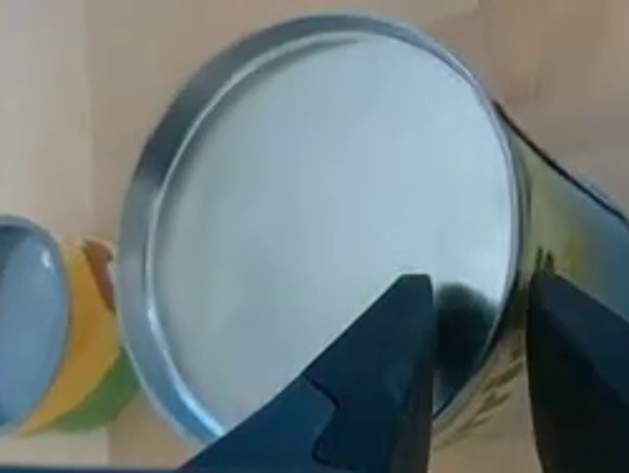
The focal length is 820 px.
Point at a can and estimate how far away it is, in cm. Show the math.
Location: (26, 373)
Opposite edges: (8, 218), (34, 430)
Size in the image = sqrt((34 - 8)^2 + (430 - 218)^2) = 214 px
Actual size: about 6.2 cm
Depth = focal length * actual size / size in the image = 820 * 6.2 / 214 = 23.8 cm
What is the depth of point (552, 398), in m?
0.090
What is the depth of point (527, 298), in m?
0.106
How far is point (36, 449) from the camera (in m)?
0.258
